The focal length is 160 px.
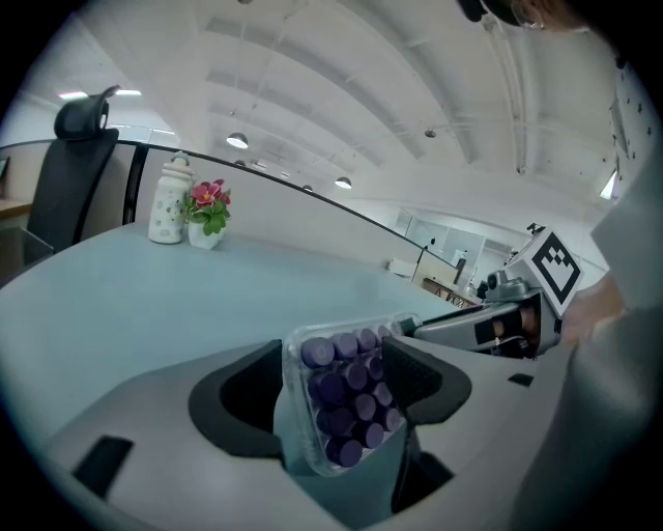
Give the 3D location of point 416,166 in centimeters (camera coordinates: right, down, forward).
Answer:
(235.5, -272.7, 365.2)

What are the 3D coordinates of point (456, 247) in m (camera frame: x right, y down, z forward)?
(3.857, -0.515, 4.129)

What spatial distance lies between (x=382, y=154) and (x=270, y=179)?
4.903 metres

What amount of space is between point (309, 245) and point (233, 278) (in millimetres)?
463

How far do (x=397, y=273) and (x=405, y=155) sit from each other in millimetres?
4325

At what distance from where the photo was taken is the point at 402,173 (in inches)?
157.31

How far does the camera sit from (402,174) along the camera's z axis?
13.139ft

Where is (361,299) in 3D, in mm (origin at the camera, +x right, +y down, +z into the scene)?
(68, 85, 367)

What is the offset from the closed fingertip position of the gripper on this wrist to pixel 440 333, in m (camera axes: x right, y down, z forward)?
(0.085, 0.007, 0.003)

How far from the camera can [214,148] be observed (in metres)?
3.761

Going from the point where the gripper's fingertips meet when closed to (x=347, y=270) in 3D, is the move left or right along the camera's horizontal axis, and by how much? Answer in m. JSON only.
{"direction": "right", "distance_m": 0.049}

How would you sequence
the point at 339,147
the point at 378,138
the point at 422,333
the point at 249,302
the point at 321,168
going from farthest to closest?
the point at 321,168
the point at 339,147
the point at 378,138
the point at 249,302
the point at 422,333

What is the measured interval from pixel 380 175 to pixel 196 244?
5465 millimetres

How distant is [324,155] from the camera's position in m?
4.685

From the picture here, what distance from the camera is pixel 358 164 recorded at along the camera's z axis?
4787 millimetres

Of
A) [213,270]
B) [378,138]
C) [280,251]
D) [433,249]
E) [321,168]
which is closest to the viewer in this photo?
[213,270]

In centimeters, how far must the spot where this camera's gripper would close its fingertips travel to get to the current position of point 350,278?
39.6

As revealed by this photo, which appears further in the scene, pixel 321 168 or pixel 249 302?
pixel 321 168

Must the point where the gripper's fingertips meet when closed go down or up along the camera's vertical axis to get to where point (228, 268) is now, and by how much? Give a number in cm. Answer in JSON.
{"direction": "up", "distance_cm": 4.5}

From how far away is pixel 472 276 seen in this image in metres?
3.754

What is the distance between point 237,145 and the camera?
2608 millimetres

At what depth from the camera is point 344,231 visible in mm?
771

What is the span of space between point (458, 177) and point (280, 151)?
5413 millimetres

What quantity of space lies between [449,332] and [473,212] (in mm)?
3999

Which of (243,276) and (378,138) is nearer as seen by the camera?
(243,276)

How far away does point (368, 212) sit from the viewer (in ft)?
16.424
